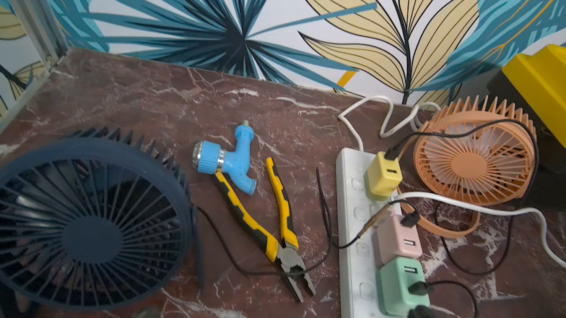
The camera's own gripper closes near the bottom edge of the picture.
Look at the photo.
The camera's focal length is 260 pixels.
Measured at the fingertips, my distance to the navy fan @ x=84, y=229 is 6 inches.
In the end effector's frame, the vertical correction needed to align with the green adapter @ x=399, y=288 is 4 inches down.
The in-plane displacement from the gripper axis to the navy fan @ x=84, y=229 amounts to 5 inches left and 1 inch down.
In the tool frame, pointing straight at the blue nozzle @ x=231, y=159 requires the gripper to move down.
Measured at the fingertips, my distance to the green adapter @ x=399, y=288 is 7 inches.
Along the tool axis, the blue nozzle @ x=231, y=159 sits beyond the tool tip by 9 inches.
